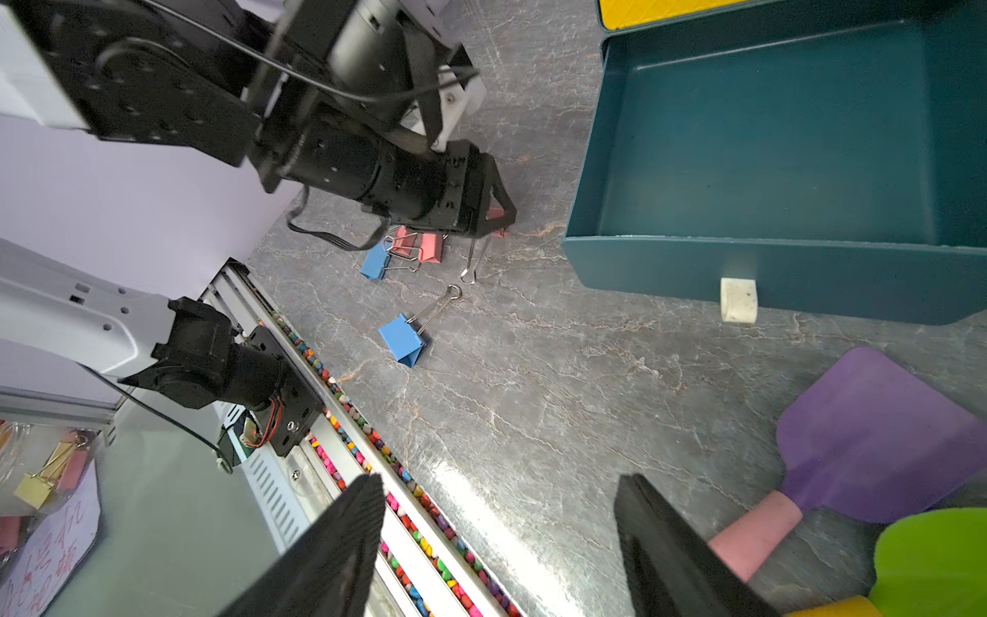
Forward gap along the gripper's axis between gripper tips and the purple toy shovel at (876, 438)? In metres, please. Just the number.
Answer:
0.089
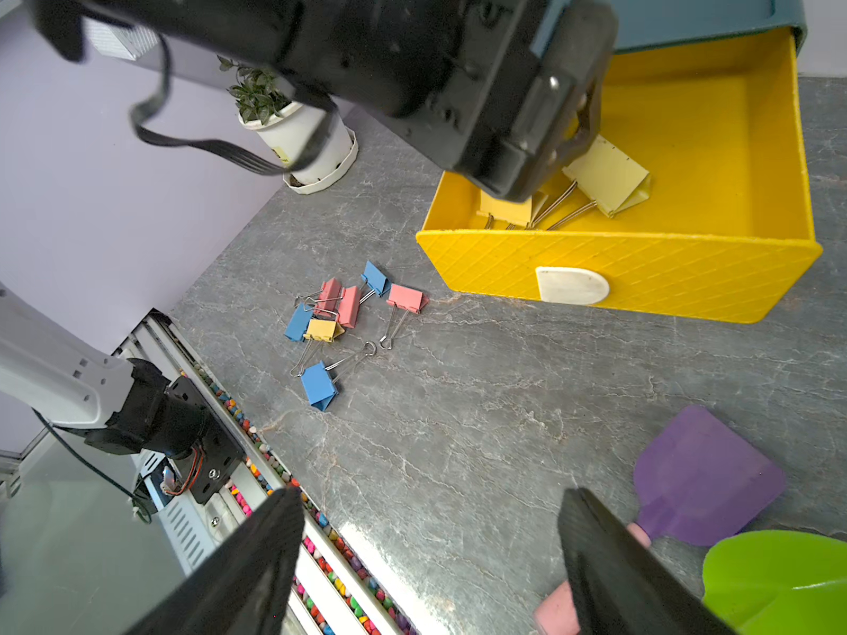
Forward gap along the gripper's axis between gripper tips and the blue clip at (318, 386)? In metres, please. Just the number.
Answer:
0.284
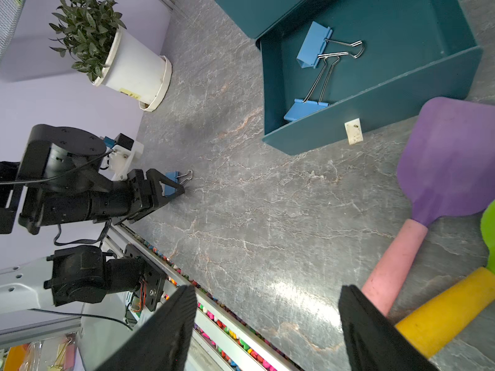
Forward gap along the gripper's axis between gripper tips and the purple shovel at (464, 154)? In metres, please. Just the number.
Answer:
0.099
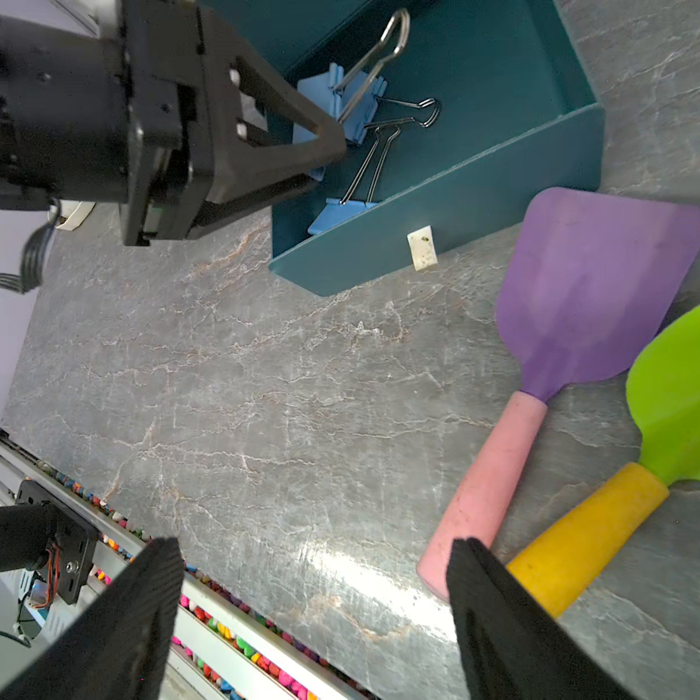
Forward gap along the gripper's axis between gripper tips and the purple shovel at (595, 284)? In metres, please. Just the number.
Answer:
0.123
